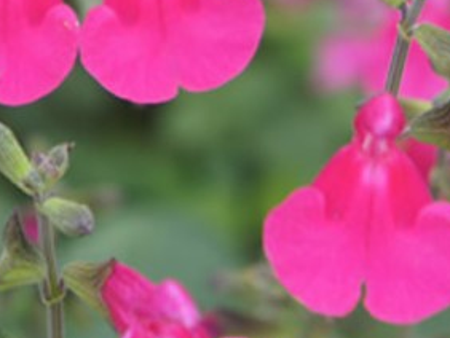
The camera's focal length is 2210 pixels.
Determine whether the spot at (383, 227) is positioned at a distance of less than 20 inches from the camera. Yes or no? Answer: Yes
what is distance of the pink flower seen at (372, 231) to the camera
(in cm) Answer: That's 20.8 centimetres.
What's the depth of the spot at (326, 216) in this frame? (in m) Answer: Somewhere near 0.208 metres.
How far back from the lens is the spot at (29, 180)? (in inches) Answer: Somewhere near 8.0 inches.
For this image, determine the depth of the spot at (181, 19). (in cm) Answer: Its depth is about 22.0 centimetres.
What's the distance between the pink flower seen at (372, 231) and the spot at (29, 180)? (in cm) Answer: Roughly 3.3 centimetres.
